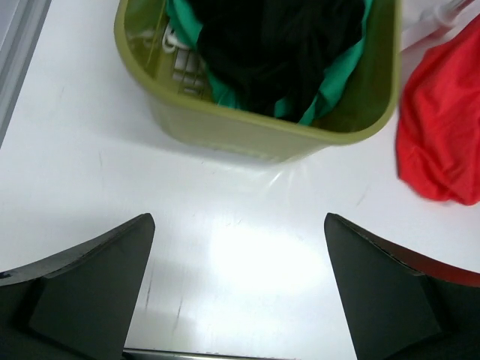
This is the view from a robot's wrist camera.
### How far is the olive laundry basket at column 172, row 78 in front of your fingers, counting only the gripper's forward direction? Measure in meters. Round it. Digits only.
0.29

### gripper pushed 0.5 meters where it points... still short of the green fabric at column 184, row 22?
Nope

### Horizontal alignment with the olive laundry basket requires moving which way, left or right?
left

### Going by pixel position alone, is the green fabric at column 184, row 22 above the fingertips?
Yep

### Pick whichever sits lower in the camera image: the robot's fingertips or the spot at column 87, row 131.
The robot's fingertips

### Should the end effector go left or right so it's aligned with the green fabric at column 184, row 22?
left

